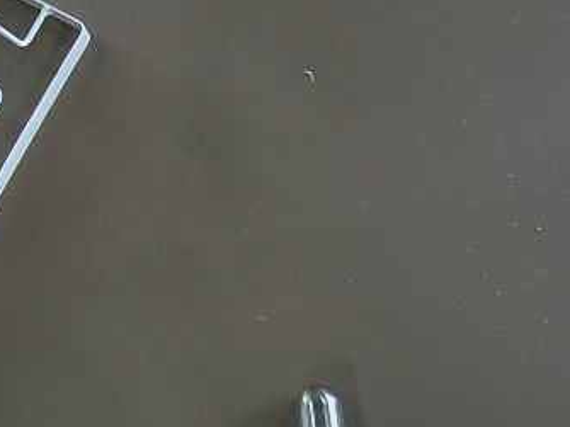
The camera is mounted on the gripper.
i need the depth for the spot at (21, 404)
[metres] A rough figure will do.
0.42 m

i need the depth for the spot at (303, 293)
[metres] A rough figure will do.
0.43 m

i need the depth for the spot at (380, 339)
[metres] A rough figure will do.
0.43 m

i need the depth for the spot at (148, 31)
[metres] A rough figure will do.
0.45 m

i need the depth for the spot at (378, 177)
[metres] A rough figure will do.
0.44 m

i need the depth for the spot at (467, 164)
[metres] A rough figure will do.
0.44 m

